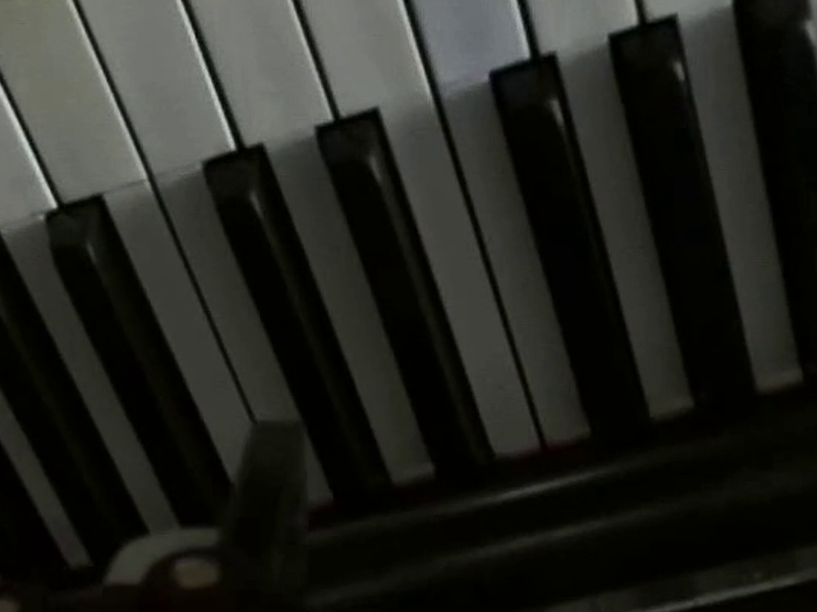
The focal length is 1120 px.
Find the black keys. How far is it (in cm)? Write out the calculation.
Location: (571, 245)
Edges: (521, 62), (619, 438)
Size in pixels = √((619 - 521)² + (438 - 62)²) = 389 px
Real size ≈ 9.6 cm
Depth = focal length · real size / size in pixels = 1120 · 9.6 / 389 = 27.6 cm
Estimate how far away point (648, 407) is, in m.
0.28
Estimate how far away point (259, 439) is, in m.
0.15
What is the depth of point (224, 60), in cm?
24.7
